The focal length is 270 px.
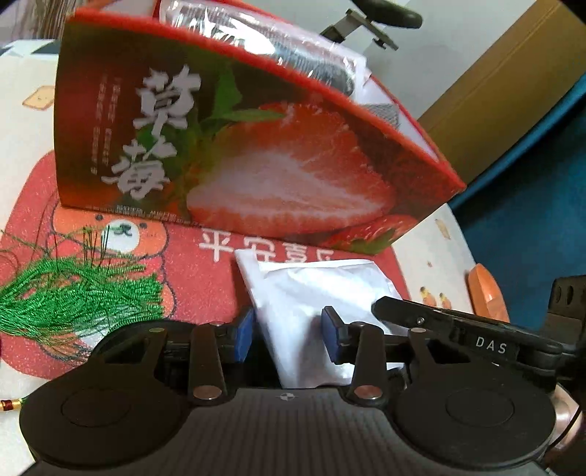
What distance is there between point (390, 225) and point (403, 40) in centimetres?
90.5

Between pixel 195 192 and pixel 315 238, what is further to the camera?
pixel 315 238

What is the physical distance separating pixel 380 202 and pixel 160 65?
0.174 meters

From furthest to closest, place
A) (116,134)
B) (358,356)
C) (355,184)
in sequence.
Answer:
(355,184), (116,134), (358,356)

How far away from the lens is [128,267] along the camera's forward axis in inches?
5.72

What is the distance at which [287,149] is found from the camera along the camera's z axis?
0.142 m

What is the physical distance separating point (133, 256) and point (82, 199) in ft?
0.168

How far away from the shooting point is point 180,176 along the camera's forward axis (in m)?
0.142

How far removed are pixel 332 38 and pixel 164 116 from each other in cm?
77.7

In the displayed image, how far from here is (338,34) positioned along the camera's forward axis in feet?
2.014

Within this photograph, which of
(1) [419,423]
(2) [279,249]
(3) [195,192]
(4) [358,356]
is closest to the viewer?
(1) [419,423]

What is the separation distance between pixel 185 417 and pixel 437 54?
92.8 cm

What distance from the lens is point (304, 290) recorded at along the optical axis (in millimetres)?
172

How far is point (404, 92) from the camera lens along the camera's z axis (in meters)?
0.680

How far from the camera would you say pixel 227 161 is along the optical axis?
14.1cm

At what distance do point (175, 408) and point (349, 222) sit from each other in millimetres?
193

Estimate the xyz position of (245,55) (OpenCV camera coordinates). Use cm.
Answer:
(-1.8, -7.9, 9.2)

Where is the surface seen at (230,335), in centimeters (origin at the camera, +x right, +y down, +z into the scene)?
(-2.1, 3.3, 9.5)

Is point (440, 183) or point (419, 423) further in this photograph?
point (440, 183)

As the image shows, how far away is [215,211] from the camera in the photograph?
176mm

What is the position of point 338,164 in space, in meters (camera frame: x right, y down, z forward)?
(0.030, -0.049, 0.158)

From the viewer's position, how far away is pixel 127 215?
15.9 centimetres

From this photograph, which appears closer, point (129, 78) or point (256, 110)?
point (129, 78)
